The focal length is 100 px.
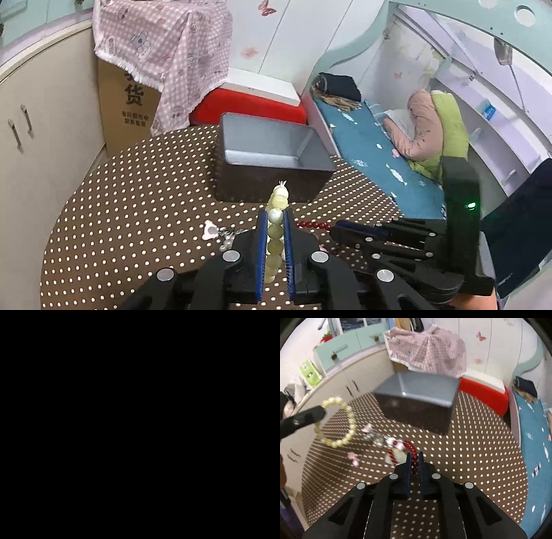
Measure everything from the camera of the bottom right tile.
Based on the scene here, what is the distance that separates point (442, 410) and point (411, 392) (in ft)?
0.488

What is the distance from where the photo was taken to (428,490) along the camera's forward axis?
0.223ft

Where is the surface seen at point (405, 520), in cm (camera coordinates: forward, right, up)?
(10.9, -1.1, -12.6)

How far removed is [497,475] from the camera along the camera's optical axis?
0.400 ft

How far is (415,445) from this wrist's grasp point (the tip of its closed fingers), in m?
0.052

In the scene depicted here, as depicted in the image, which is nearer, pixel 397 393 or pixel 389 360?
pixel 397 393

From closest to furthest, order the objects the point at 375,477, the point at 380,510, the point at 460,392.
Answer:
the point at 380,510 → the point at 375,477 → the point at 460,392

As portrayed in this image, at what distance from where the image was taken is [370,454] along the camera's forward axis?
7.08 inches

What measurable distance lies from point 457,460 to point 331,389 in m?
0.860

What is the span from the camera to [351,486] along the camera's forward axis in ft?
0.476

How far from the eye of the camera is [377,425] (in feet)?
0.725

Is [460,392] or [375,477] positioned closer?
[375,477]

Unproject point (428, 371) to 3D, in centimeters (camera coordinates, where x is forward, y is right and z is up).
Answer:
(66.6, 10.6, 43.2)

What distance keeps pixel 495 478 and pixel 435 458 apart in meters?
0.112

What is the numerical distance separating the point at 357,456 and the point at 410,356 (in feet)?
2.695

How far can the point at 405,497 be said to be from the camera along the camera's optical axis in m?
0.066

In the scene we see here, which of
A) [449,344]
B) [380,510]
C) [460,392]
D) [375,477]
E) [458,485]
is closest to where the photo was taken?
[380,510]

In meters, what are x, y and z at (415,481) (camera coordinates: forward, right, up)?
(0.144, 0.002, -0.074)

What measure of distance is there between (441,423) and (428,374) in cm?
11.1

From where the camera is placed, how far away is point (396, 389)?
23.7 cm

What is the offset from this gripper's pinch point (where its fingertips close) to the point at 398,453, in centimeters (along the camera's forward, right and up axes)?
(3.1, -2.4, 0.3)

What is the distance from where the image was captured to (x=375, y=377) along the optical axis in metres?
0.834

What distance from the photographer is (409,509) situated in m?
0.120

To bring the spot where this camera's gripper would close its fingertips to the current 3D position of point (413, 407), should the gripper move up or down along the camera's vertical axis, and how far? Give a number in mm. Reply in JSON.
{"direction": "up", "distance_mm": 74}

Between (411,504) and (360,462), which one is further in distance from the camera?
(360,462)

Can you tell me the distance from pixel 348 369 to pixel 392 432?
30.12 inches

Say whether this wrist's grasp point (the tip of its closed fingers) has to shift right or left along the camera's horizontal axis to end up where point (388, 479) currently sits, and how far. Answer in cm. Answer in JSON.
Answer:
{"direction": "left", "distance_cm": 2.0}
